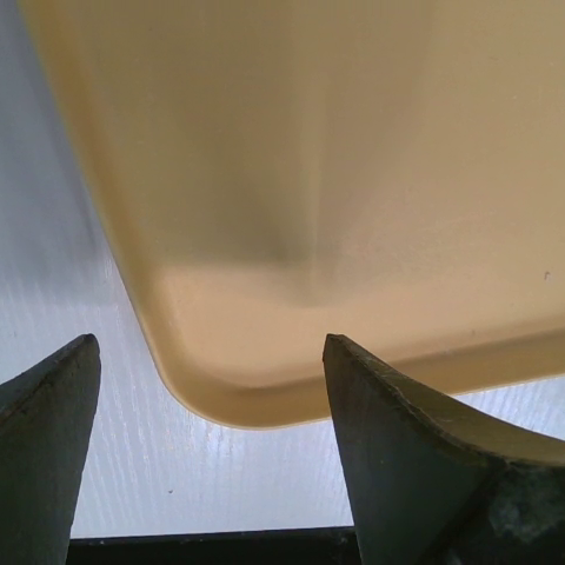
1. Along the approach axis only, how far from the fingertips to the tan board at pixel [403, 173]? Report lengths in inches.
1.3in.
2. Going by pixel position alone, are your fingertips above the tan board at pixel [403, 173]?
No.
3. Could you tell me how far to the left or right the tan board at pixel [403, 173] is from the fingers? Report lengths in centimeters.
5.4cm to the right.
